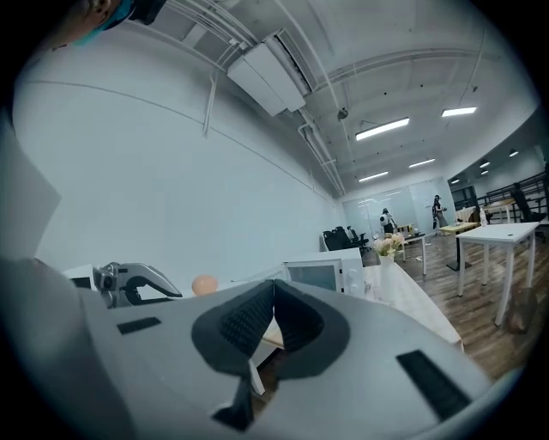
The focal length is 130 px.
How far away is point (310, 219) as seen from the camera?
2.342 m

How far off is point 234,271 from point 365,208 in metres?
5.600

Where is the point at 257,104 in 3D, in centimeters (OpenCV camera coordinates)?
(-23.7, -173.2, 159.2)

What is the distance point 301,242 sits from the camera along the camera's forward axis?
1.839m

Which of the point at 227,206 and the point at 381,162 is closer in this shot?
the point at 227,206

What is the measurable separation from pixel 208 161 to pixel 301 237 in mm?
1533

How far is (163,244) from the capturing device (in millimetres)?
550

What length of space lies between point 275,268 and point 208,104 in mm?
1413

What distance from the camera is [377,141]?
2.965 m

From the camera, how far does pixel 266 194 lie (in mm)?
1390

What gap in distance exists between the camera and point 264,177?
56.23 inches

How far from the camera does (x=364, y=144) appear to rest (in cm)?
318.7

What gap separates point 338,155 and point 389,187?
8.337 ft

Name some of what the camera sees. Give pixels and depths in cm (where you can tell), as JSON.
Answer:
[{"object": "food", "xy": [204, 285], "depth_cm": 19.6}, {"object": "microwave", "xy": [322, 273]}]

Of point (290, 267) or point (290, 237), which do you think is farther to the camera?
point (290, 237)

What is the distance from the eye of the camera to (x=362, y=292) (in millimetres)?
486

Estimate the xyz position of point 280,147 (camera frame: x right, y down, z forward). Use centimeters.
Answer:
(11.0, -116.2, 196.8)

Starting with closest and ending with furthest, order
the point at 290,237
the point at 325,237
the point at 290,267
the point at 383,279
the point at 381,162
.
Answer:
the point at 383,279 → the point at 290,267 → the point at 290,237 → the point at 325,237 → the point at 381,162
